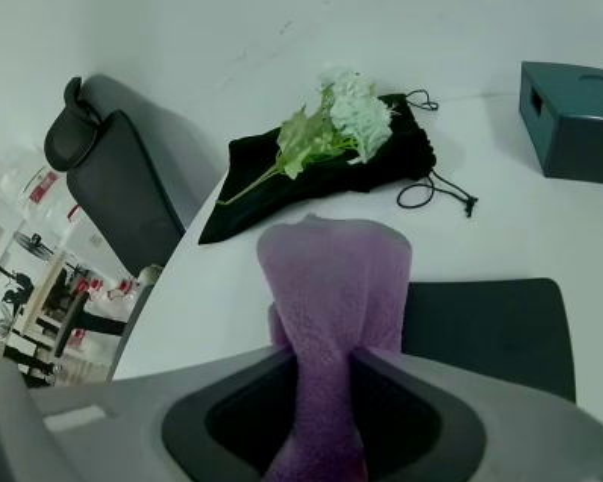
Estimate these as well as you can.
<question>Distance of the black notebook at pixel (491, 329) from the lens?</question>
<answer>0.103m</answer>
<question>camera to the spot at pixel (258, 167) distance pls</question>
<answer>0.384m</answer>
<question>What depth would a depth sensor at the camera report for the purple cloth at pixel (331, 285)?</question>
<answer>0.105m</answer>
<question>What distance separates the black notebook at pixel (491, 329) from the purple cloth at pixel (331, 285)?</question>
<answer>0.102m</answer>
